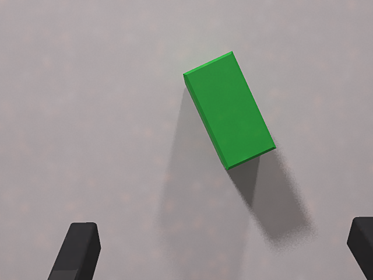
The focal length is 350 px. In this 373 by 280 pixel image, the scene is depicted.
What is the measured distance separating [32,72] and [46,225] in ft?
0.285

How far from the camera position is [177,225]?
0.195 metres

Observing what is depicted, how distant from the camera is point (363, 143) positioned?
191 mm

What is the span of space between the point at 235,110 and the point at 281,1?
7.7 centimetres

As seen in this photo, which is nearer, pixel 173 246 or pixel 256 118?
pixel 256 118

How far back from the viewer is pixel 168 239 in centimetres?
19.5

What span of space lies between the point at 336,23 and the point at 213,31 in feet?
0.221

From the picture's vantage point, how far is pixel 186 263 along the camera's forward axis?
19.5cm

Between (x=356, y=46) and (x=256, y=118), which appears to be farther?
(x=356, y=46)

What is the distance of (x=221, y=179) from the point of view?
0.635ft

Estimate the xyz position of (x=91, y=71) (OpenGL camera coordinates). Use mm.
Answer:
(-53, 38, -194)

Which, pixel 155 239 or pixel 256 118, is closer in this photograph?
pixel 256 118

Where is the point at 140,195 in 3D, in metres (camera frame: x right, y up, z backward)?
(-0.026, -0.031, -0.195)

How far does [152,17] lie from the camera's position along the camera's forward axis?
19.2 centimetres

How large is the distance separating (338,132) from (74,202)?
153 millimetres

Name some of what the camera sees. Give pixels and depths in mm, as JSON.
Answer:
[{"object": "block", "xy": [229, 111], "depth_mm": 157}]

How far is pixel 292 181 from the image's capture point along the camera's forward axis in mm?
192

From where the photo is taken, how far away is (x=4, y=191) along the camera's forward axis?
19.7 centimetres
